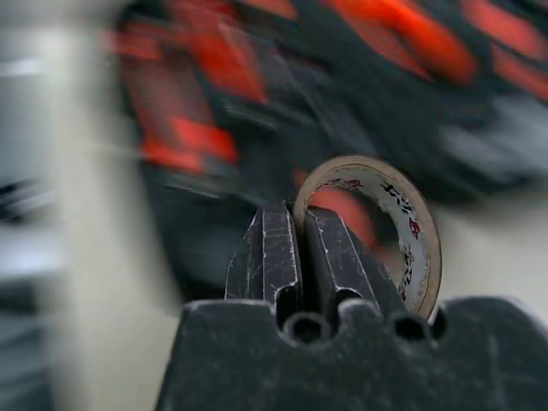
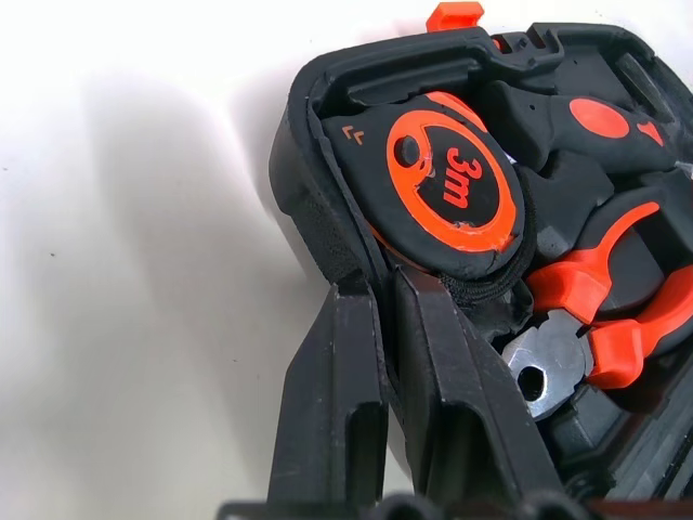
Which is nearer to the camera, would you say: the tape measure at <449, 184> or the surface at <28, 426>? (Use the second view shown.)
the surface at <28, 426>
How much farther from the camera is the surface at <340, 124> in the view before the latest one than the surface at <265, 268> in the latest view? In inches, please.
3.1 inches
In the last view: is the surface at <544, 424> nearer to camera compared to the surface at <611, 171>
yes
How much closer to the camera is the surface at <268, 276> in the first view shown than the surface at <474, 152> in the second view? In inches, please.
2.4 inches
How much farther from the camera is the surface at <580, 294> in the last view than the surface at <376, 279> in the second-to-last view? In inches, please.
2.3 inches
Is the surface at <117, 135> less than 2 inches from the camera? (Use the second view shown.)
no
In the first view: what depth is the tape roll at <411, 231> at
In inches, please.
approximately 5.3 inches
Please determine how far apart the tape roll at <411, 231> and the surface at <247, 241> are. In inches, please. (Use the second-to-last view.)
approximately 3.2 inches
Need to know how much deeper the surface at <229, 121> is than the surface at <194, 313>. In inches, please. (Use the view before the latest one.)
approximately 5.4 inches
